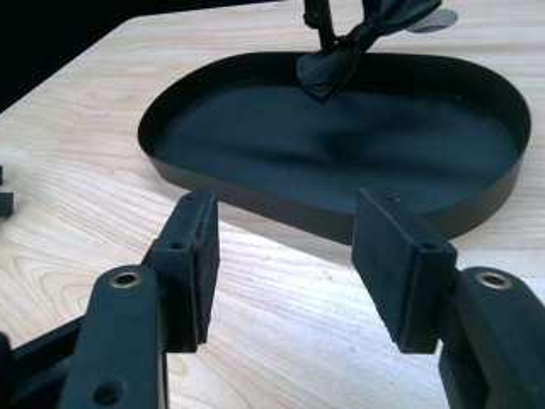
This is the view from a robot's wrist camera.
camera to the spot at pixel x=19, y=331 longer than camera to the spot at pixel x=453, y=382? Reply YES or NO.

YES

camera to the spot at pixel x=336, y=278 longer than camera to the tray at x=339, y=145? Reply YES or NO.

NO

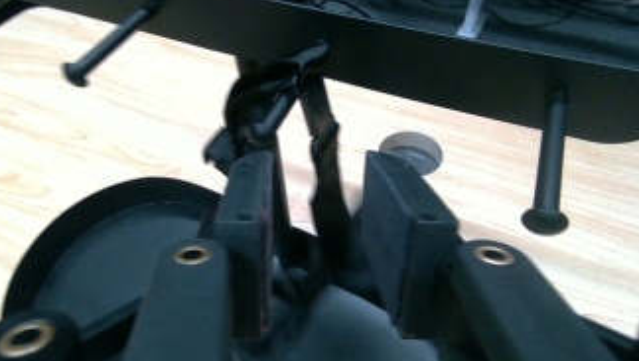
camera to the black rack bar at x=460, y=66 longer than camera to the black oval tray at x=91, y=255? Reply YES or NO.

NO

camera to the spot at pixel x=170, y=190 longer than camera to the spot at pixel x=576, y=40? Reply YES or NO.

NO

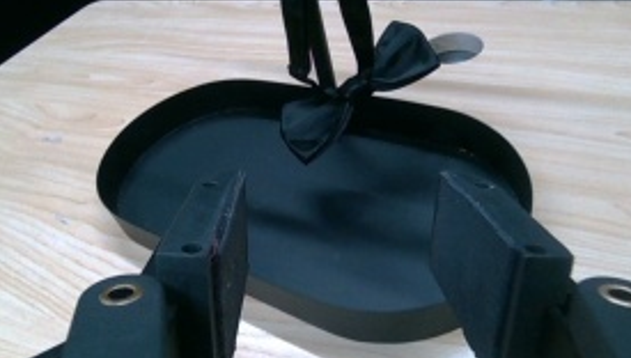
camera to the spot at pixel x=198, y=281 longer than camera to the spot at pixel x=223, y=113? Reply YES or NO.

NO

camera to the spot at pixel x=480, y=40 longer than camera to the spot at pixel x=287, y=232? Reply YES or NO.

YES

